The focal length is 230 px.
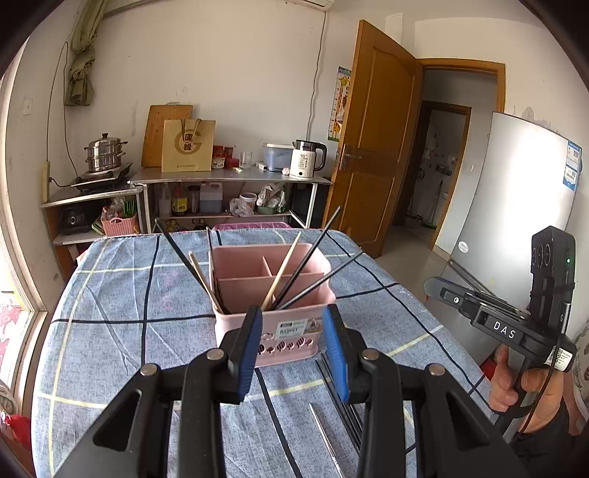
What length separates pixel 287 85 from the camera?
4.420 ft

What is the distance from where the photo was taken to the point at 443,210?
243.5 cm

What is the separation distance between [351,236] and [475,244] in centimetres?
106.7

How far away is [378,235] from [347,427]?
6.349 ft

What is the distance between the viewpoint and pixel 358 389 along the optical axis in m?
0.07

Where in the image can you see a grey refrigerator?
[515,228]

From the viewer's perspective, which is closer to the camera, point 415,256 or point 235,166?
point 235,166

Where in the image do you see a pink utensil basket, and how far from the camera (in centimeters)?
[271, 294], 27.8 centimeters

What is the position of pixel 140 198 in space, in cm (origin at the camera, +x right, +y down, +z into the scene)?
(-79.8, -28.9, 98.1)

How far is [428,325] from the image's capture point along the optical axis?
39.2 centimetres

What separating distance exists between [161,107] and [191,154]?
0.48 meters

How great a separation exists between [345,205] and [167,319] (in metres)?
1.45

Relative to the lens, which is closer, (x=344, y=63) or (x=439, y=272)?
(x=344, y=63)

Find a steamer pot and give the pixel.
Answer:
(104, 153)

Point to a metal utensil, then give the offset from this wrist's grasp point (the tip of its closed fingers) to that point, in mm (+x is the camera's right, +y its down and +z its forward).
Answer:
(324,438), offset (41, 190, 74)

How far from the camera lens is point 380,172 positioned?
1.57m

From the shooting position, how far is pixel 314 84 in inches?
55.16

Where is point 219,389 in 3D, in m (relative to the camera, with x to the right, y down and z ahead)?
(-0.024, 0.046, 0.064)

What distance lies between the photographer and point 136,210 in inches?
41.32

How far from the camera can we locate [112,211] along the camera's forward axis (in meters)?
0.97

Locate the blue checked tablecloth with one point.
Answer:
(122, 331)

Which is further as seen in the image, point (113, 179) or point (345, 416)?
point (113, 179)
